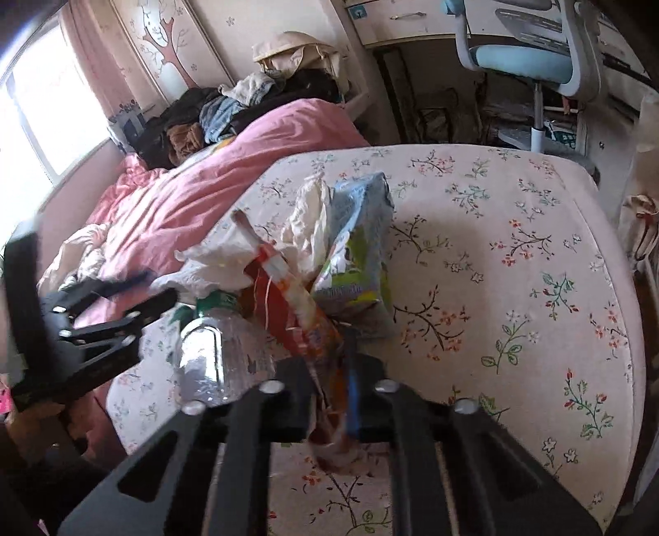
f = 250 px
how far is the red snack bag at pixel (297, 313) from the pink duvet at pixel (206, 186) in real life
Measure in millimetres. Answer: Around 386 mm.
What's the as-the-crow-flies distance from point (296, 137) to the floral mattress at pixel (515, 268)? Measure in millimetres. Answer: Around 479 mm.
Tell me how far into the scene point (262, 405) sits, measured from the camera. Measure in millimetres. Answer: Around 68 mm.
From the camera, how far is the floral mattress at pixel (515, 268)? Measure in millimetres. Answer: Around 154 mm.
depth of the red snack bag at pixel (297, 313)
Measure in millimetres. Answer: Around 120 mm.
